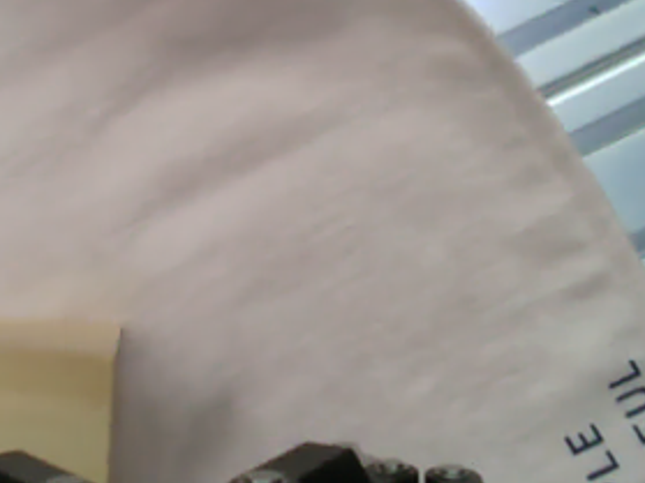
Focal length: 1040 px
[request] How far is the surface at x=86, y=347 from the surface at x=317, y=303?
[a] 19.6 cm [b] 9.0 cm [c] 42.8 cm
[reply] b
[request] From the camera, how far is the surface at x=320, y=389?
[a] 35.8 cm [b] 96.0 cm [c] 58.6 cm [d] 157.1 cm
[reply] a
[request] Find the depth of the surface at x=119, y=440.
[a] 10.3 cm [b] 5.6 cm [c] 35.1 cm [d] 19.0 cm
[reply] c
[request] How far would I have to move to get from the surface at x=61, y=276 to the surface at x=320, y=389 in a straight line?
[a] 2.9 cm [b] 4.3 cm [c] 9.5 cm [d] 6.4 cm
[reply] c
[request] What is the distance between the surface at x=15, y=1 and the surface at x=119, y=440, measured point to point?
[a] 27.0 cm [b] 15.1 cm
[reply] b
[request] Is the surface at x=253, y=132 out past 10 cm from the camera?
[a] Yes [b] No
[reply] a
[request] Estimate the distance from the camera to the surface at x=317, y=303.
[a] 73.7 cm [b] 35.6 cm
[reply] b
